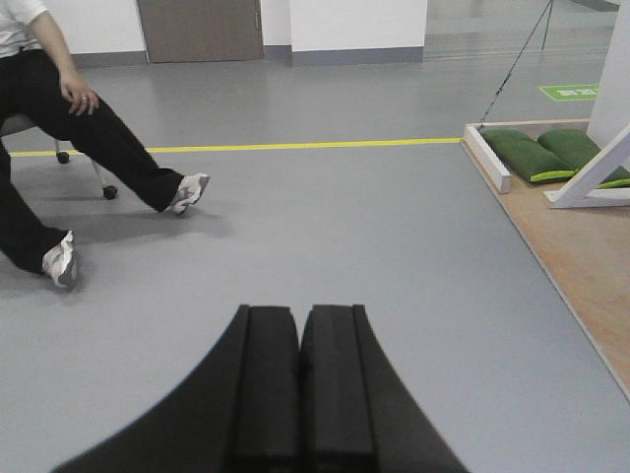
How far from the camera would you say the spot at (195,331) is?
Approx. 54.1 inches
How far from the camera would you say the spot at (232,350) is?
Approx. 4.4 inches
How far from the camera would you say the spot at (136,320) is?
Approx. 56.2 inches
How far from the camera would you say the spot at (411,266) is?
Approx. 61.5 inches
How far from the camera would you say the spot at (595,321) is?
Approx. 51.3 inches
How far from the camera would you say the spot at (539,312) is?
Approx. 53.5 inches
